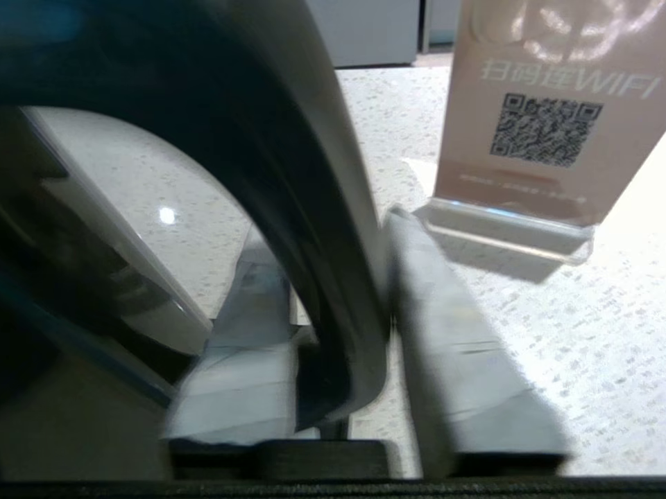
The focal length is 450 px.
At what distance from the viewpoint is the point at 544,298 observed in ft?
0.825

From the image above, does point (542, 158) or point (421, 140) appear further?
point (421, 140)

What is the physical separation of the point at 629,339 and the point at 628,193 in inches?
3.81

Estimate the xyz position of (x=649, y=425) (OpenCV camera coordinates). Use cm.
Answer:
(14.7, 8.2, 21.5)

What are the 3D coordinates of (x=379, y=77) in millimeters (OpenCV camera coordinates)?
(37, -139, 362)

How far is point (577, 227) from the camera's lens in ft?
0.869

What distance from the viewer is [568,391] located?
0.739 ft

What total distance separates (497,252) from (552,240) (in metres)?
0.032

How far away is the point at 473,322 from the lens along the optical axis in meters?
0.089

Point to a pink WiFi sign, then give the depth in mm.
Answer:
(549, 103), 213 mm

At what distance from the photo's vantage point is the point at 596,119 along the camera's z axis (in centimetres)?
21.1

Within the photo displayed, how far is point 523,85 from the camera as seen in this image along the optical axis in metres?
0.210

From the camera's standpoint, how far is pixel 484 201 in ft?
0.900

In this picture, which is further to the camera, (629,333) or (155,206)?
(155,206)

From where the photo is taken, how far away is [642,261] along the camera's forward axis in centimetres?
25.9

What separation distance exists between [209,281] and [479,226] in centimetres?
16.9

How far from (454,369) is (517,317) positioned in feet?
0.610

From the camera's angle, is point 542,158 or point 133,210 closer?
point 542,158
